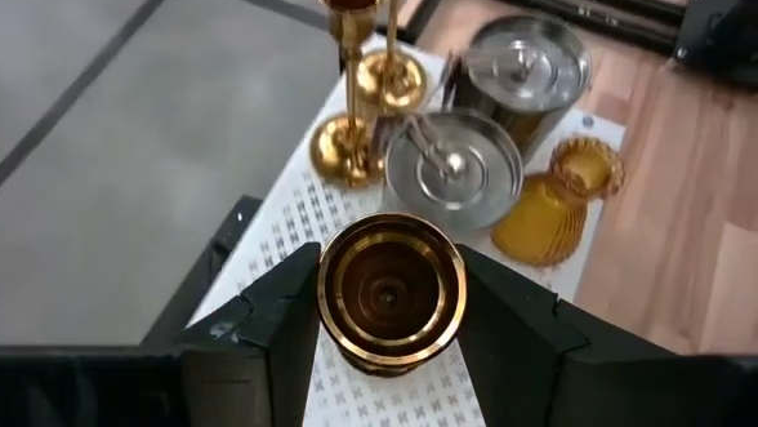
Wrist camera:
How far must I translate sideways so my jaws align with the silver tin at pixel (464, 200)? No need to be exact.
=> Estimate: 2 inches to the right.
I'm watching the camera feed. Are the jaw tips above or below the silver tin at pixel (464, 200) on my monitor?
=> In the image, the jaw tips are below the silver tin at pixel (464, 200).
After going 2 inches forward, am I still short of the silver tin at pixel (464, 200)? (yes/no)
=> yes
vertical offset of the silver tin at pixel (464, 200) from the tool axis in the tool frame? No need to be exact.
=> Shift 1 inch down.
